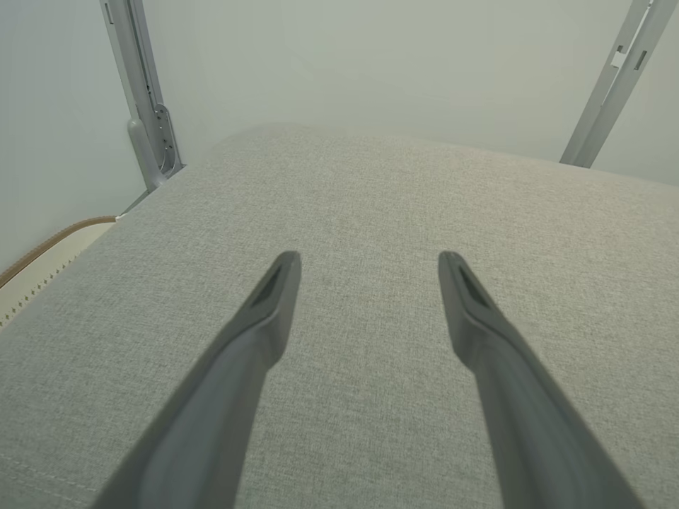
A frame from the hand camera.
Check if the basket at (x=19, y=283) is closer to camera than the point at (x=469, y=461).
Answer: no
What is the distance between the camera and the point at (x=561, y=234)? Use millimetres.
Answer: 311
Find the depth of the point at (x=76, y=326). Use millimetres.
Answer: 233
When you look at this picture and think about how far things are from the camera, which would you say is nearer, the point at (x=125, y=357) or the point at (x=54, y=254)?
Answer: point at (x=125, y=357)
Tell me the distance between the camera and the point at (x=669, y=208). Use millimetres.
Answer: 369
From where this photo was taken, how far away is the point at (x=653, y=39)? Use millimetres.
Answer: 562
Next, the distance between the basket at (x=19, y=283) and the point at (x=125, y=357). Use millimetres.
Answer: 459
